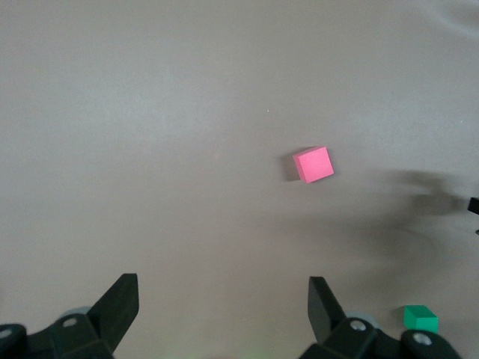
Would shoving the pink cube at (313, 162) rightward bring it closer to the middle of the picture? No
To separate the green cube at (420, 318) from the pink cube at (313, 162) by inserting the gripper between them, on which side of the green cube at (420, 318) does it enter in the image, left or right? Left
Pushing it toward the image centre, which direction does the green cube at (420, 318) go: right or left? Left
